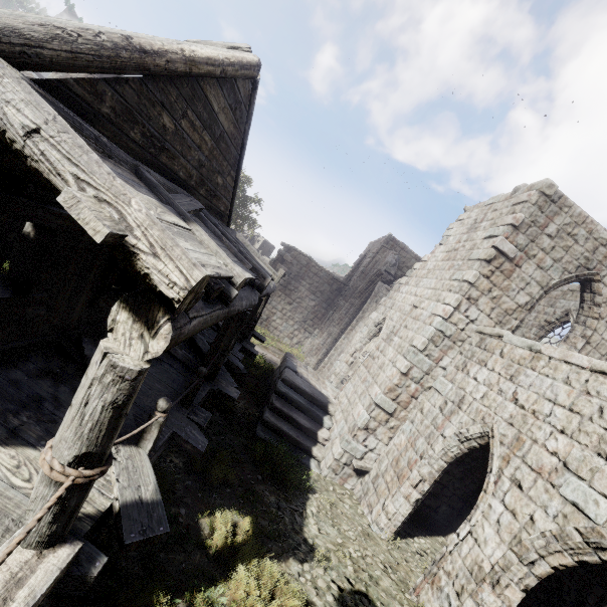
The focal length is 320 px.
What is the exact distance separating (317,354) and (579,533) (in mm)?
16566

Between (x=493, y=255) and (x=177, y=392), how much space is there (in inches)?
359

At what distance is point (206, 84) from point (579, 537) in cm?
904

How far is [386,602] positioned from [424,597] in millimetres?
871

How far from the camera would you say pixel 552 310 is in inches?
537

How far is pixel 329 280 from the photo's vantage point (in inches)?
935

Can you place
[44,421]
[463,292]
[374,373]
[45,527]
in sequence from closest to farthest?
[45,527] < [44,421] < [463,292] < [374,373]

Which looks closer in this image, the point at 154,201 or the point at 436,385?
the point at 154,201

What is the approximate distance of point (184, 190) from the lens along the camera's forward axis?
6.62 meters

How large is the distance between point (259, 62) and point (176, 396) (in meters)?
6.73

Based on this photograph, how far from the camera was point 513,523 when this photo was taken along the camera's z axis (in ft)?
18.0

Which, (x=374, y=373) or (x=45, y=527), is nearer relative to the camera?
(x=45, y=527)

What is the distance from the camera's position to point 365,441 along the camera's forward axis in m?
9.88

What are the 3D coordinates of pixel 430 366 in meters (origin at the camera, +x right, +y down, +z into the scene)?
(3.84, 1.89, 9.70)

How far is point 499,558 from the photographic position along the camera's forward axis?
5239mm

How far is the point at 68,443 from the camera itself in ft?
8.50

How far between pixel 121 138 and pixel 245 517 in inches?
260

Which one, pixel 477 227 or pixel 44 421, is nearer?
pixel 44 421

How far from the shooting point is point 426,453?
8259 millimetres

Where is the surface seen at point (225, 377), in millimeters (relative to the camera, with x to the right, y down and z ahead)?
(-1895, 1792, 7887)

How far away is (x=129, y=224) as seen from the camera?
2.55 m

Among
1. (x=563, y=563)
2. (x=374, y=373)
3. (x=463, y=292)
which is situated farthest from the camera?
(x=374, y=373)

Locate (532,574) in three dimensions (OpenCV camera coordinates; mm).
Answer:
(3489, 4128, 4931)
